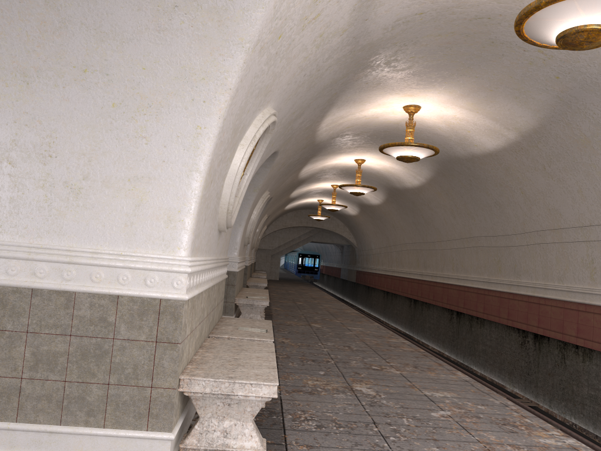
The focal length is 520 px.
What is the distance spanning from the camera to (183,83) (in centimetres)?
300

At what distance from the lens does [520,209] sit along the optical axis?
989 cm

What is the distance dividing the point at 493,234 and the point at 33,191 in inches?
399

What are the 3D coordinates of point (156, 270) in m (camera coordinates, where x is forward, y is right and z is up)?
(3.12, -0.86, -0.27)

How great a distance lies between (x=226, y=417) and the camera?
10.7 feet

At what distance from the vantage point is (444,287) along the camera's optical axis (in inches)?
581

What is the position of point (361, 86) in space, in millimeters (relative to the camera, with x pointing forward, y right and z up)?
(7235, 844, 1929)

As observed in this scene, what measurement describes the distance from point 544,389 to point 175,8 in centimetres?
931

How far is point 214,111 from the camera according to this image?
3.06 metres

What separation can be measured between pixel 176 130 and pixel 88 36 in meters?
0.68

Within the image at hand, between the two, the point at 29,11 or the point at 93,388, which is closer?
the point at 29,11

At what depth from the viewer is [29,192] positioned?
311 centimetres

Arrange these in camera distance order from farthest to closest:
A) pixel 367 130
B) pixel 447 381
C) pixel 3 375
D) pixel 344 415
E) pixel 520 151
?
pixel 367 130, pixel 520 151, pixel 447 381, pixel 344 415, pixel 3 375

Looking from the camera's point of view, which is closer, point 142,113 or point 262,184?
point 142,113

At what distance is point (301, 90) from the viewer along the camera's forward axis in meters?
5.47

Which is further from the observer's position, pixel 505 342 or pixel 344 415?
pixel 505 342

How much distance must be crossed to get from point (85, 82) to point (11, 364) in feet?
5.56

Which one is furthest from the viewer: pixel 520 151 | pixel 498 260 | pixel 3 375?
pixel 498 260

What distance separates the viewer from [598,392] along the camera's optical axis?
792 cm

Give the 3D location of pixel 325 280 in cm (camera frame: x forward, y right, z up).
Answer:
(4339, 208, -462)

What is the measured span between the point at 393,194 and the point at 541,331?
24.8 feet

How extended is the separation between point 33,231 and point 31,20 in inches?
46.6

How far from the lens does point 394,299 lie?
20433 millimetres
